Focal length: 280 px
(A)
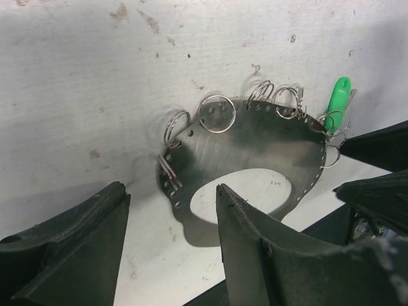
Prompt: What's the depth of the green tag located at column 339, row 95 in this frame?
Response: 250 millimetres

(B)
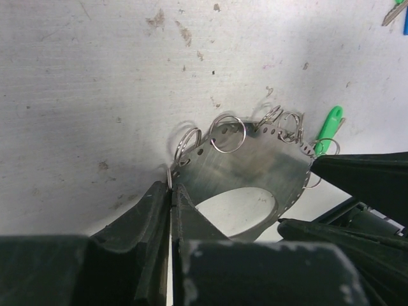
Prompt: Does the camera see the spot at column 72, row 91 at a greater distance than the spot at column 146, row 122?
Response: No

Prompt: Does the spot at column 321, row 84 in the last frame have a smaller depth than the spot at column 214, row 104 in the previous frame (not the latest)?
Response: No

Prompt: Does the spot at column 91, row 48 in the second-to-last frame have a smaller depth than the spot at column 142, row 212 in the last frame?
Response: No

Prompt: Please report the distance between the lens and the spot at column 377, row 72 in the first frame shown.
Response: 280 millimetres

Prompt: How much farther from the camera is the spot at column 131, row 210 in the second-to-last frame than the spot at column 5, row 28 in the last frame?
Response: 81 millimetres

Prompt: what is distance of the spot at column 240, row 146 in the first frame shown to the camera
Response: 198 millimetres

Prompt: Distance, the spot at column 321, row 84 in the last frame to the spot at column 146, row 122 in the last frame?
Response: 155 millimetres

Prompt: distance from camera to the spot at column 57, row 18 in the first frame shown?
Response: 109 millimetres

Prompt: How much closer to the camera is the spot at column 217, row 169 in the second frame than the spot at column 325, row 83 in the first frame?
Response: 54 millimetres

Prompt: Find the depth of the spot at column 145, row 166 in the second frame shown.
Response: 144 millimetres

